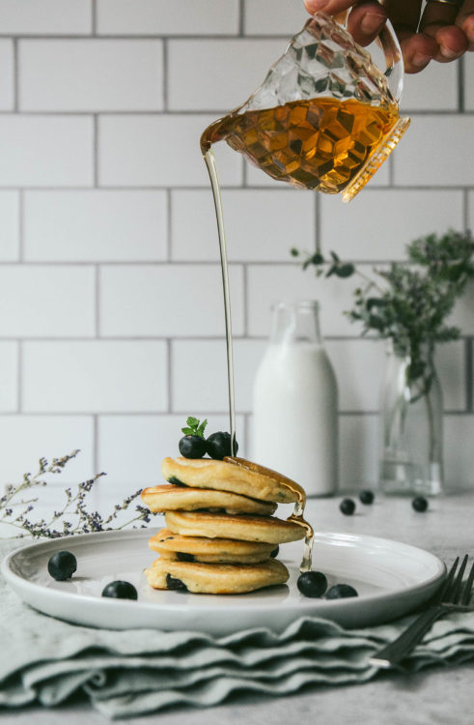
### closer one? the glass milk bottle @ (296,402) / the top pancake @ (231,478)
The top pancake

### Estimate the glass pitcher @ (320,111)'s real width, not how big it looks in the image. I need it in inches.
3.3 in

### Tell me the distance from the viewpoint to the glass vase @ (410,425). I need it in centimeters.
105.8 cm

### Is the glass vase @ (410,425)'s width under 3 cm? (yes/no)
No

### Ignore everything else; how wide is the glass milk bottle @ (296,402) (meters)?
0.071 m

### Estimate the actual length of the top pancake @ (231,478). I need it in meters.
0.074 m

